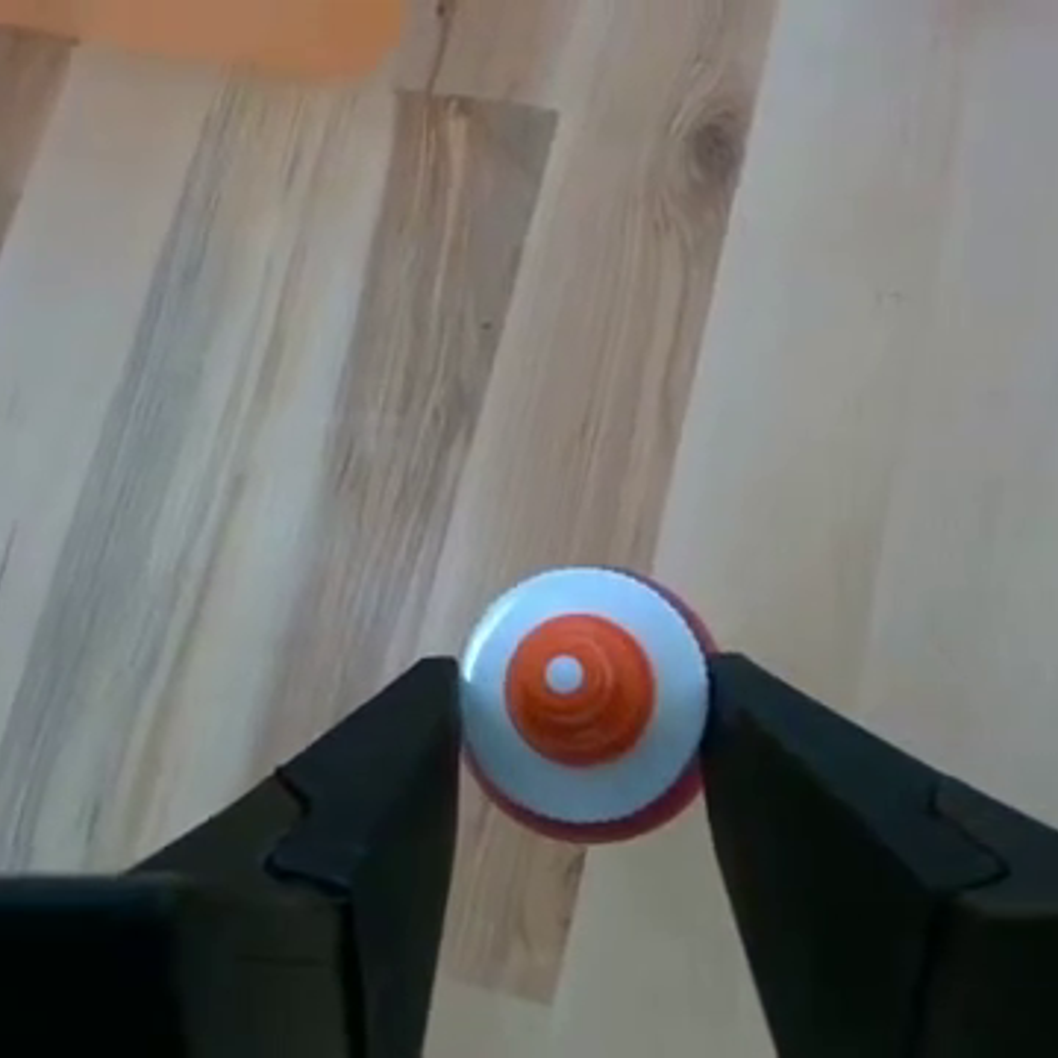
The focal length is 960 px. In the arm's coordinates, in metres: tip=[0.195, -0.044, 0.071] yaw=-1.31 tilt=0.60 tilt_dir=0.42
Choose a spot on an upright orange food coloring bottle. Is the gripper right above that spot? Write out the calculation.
Upright orange food coloring bottle: at (577, 706)
Going straight down, the gripper lands at: (588, 705)
Offset right in the image ~ -0.001 m
Offset up in the image ~ -0.001 m
Image right, in the arm's axes = (cos(yaw), sin(yaw)) = (cos(-1.31), sin(-1.31)) = (0.258, -0.966)
Image up, in the arm's axes = (-sin(yaw), cos(yaw)) = (0.966, 0.258)
Move = offset right * image right + offset up * image up = -0.001 * (0.258, -0.966) + (-0.001) * (0.966, 0.258) = (-0.001, 0.001) m
Goal = tip + move = (0.195, -0.044) + (-0.001, 0.001) = (0.194, -0.043) m
Distance to move = sqrt((-0.001)**2 + 0.001**2) = 0.001 m
Lined up (within 0.02 m)? 0.001 < 0.02, so yes
